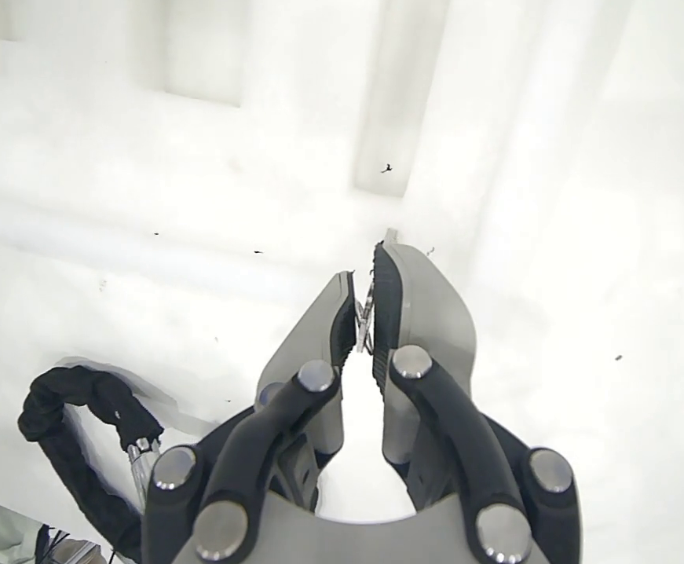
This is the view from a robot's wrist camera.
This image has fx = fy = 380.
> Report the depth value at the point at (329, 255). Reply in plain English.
The distance between the lens and the point at (329, 255) is 17.4 centimeters.
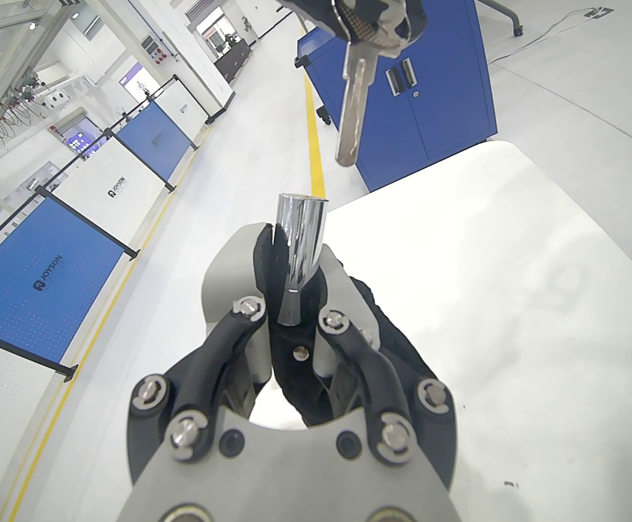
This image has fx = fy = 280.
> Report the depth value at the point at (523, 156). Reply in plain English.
The distance between the lens and the point at (523, 156) is 48.2 centimeters.
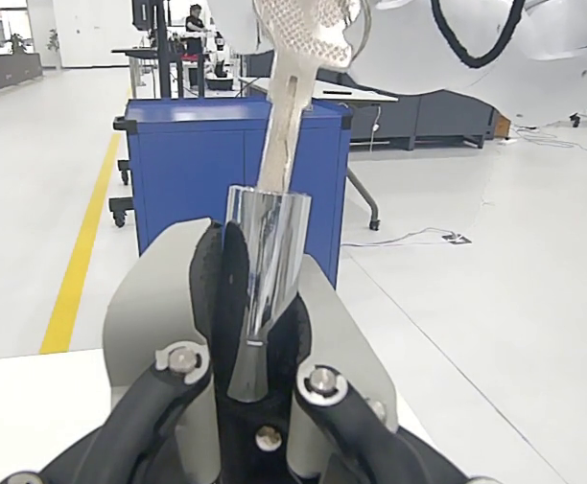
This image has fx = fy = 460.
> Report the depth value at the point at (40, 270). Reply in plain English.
The distance between the lens and the point at (40, 270) is 202.7 centimeters.
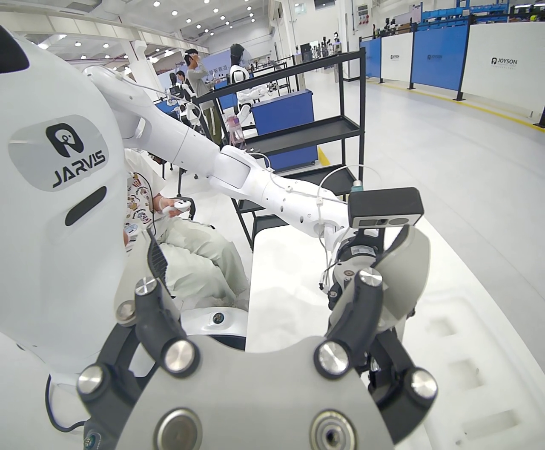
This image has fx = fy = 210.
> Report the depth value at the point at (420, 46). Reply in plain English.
The distance between the lens and the point at (420, 46) is 252.6 centimeters.
